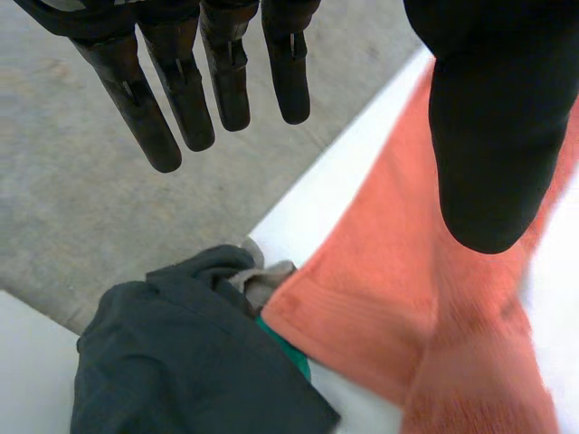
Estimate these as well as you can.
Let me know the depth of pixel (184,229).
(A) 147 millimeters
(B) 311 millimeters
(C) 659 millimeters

(C) 659 millimeters

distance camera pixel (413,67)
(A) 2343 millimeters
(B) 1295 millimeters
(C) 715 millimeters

(C) 715 millimeters

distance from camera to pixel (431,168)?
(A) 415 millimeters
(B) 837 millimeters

(A) 415 millimeters

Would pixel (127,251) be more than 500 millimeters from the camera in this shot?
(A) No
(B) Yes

(B) Yes

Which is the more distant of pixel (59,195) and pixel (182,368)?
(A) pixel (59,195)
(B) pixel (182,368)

(A) pixel (59,195)

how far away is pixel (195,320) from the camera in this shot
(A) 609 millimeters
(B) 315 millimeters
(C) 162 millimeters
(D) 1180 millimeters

(B) 315 millimeters

